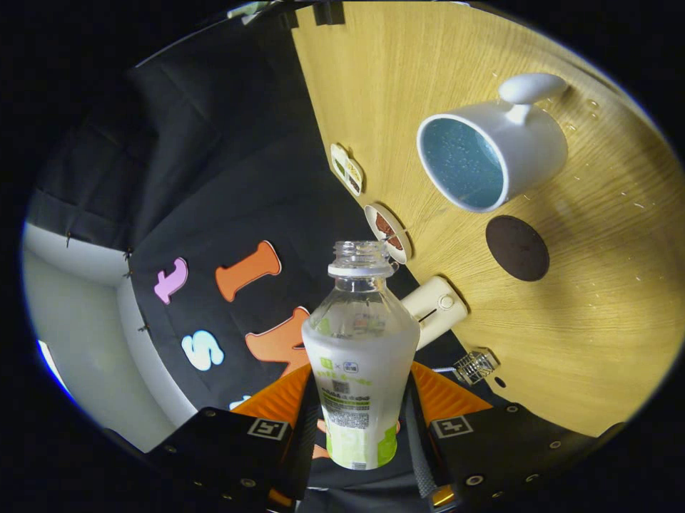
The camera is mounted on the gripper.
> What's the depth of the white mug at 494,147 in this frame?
~7.5 centimeters
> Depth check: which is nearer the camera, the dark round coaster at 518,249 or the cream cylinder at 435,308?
the dark round coaster
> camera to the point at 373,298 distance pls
~10.6 centimeters
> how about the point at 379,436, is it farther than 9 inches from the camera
no
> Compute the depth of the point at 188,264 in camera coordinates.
~90.4 centimeters
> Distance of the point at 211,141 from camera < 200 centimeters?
yes
